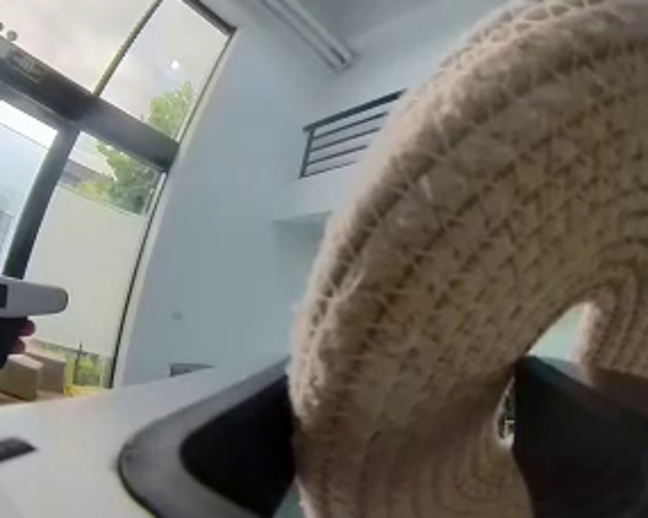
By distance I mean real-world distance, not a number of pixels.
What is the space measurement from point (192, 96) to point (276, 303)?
2421 millimetres

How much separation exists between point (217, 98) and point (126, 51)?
1.042 m

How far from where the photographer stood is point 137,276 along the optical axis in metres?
3.040

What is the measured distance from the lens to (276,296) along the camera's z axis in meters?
3.874

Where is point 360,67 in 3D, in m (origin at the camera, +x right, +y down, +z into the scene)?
(0.390, -2.506, 4.033)

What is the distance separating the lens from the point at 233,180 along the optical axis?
3540 mm

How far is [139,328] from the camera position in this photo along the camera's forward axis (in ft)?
9.454

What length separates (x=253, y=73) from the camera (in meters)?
3.707

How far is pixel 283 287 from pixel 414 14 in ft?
11.873

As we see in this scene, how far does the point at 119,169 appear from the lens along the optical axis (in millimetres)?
3001

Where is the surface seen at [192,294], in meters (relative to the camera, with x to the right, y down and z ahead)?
(-1.210, 0.338, 3.225)

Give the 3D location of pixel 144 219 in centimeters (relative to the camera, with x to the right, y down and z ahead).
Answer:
(-169.2, -32.1, 317.8)

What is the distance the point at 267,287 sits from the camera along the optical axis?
379.5 cm

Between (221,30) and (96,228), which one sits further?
(221,30)

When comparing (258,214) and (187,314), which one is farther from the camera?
(258,214)

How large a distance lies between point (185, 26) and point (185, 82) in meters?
0.722

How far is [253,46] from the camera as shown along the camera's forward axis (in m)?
3.696

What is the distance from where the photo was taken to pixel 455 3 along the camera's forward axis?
9.792ft

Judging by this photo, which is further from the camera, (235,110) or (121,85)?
(235,110)

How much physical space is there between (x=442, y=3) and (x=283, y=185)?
9.439 ft

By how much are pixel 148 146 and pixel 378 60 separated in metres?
2.833
